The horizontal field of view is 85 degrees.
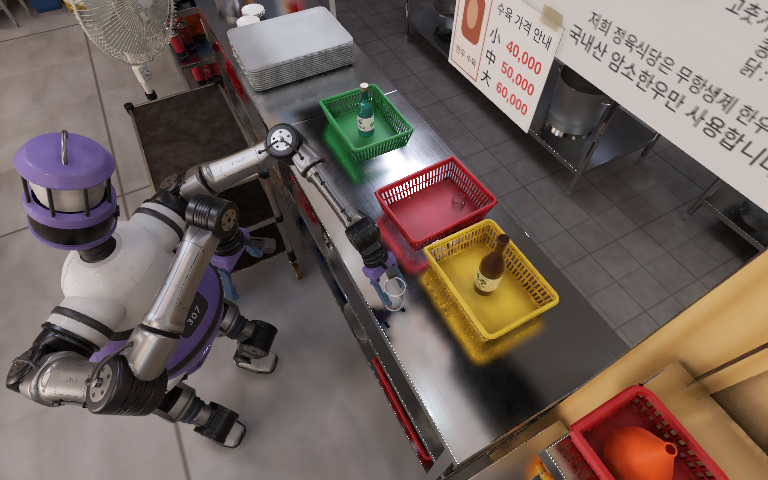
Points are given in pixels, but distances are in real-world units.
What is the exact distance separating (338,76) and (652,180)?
216.7 cm

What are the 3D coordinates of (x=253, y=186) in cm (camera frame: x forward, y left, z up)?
(204.1, 63.8, 26.1)

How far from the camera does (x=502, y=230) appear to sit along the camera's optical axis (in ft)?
4.235

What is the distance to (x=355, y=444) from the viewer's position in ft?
6.031

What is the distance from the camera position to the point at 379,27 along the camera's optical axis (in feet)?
12.587

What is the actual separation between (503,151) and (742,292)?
247.9 centimetres

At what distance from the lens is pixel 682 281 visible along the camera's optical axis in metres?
2.306

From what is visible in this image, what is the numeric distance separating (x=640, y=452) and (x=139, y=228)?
107.3 centimetres

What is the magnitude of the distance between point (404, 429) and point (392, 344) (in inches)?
25.98

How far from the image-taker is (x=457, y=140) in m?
2.962

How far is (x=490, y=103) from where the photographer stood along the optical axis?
126.00 inches

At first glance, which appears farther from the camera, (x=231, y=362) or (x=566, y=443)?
(x=231, y=362)

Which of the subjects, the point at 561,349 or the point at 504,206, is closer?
the point at 561,349

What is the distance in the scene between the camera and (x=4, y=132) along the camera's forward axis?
118.76 inches

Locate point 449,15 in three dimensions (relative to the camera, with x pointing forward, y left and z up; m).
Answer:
(3.519, -0.552, 1.891)

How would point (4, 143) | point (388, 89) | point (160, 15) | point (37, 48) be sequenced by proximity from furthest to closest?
1. point (37, 48)
2. point (4, 143)
3. point (160, 15)
4. point (388, 89)

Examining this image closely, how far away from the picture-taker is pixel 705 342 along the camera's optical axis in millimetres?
621

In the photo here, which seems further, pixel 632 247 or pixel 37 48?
pixel 37 48

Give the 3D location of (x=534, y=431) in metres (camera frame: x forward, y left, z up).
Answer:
(1.292, -0.465, -0.592)

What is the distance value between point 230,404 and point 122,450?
47.2cm

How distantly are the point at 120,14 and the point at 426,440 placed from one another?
199.8 cm

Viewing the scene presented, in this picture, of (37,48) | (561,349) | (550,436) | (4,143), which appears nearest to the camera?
(550,436)

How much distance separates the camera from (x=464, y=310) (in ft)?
3.960
